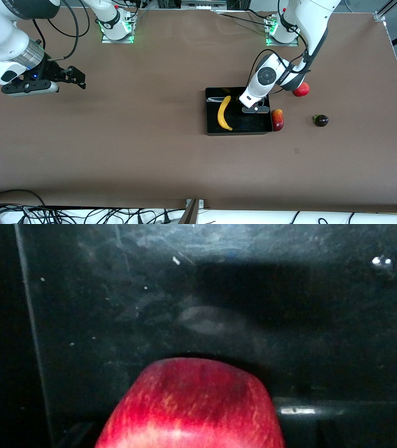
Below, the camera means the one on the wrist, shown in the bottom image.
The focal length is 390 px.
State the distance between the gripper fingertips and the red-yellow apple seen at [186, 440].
Measured from the fingertips, the red-yellow apple seen at [186, 440] is 6.0 centimetres away.

